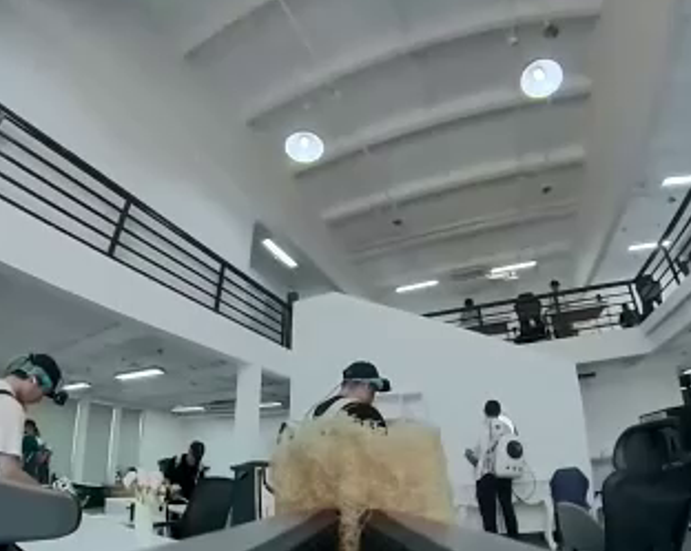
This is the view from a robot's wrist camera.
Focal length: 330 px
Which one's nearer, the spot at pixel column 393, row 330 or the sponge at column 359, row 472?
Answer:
the sponge at column 359, row 472
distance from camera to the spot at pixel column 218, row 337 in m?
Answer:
3.75 metres
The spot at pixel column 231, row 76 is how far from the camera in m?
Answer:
4.61 metres
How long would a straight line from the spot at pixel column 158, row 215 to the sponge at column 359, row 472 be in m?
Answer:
4.12 metres
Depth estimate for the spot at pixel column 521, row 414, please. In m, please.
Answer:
3.36 metres
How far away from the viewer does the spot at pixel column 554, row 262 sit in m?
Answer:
7.17 metres
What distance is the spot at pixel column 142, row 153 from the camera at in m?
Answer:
3.64 metres
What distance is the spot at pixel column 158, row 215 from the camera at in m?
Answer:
3.54 metres
